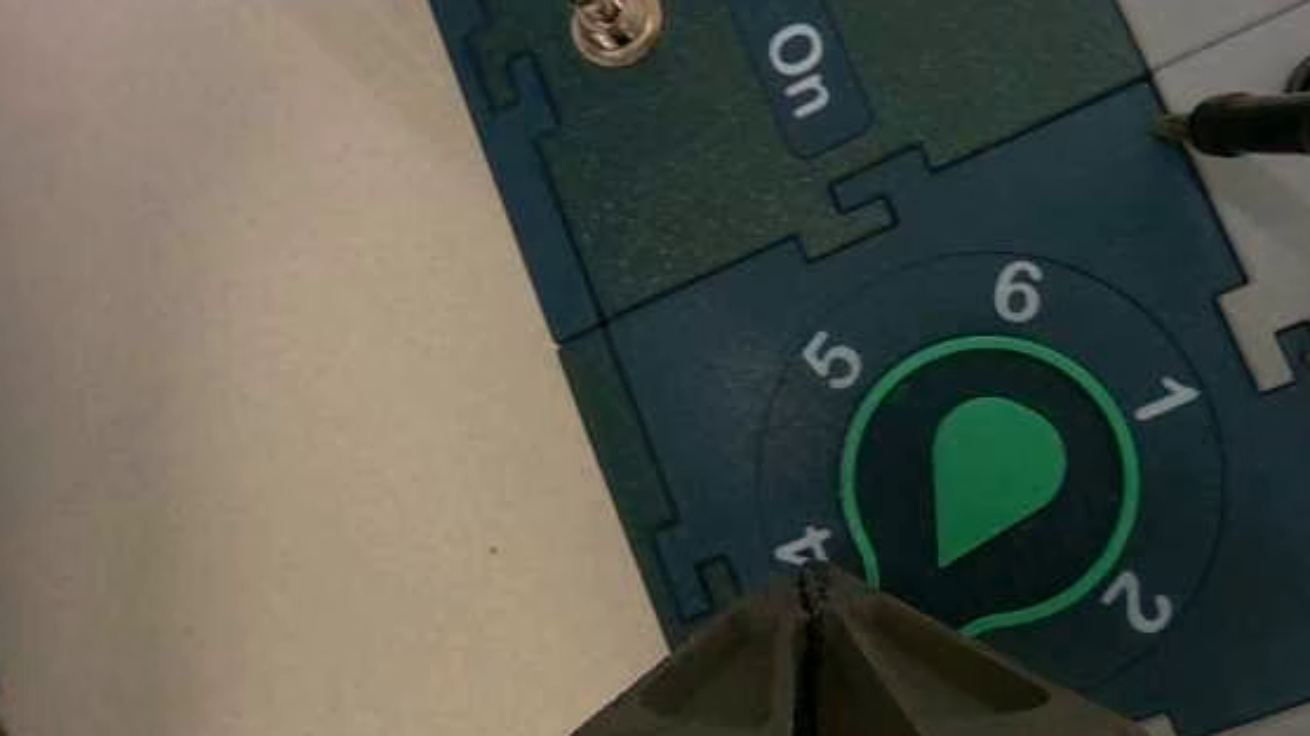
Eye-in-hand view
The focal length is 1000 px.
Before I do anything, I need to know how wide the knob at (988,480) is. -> Somewhere near 41 millimeters.
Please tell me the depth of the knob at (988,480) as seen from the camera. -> I'd estimate 140 millimeters.
